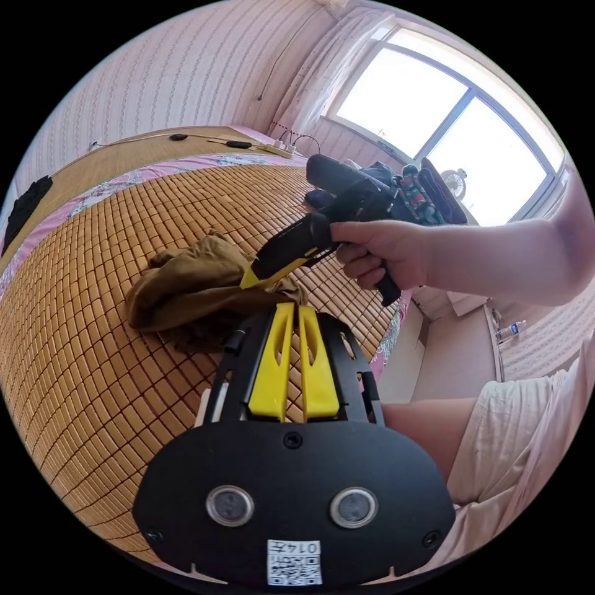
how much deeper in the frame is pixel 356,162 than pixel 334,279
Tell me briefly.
Roughly 76.2 cm.
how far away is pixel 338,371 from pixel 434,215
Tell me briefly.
Around 65.3 cm.
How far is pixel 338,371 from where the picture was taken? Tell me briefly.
About 7.5 cm.
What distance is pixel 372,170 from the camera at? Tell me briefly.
Close to 53.1 cm.
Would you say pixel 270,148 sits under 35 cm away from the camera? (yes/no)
no
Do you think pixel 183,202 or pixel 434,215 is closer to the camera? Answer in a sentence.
That would be pixel 183,202.
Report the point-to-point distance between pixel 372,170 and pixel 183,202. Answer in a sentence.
I'd say 67.1 cm.
